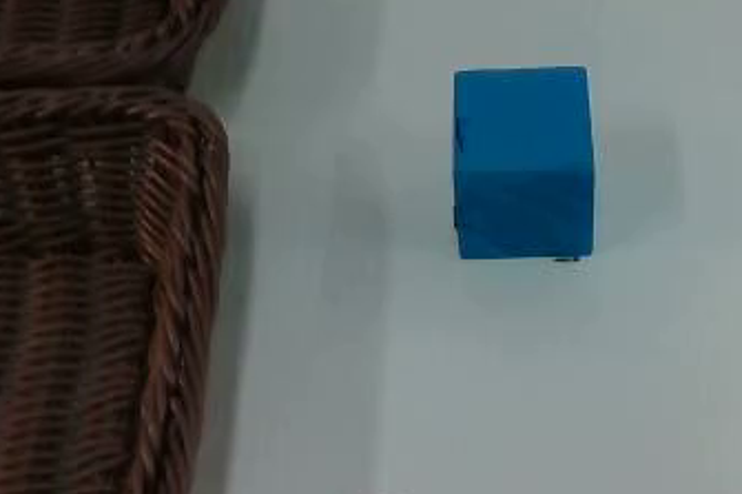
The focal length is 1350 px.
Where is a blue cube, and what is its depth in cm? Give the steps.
Pixel: (523, 156)
Opposite edges: (523, 69), (523, 255)
Apparent size = 255 - 69 = 186 px
Real size ~ 6.7 cm
Depth = focal length * real size / apparent size = 1350 * 6.7 / 186 = 48.6 cm
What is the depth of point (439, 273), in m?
0.485
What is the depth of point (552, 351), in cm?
46.0
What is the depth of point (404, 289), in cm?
48.2
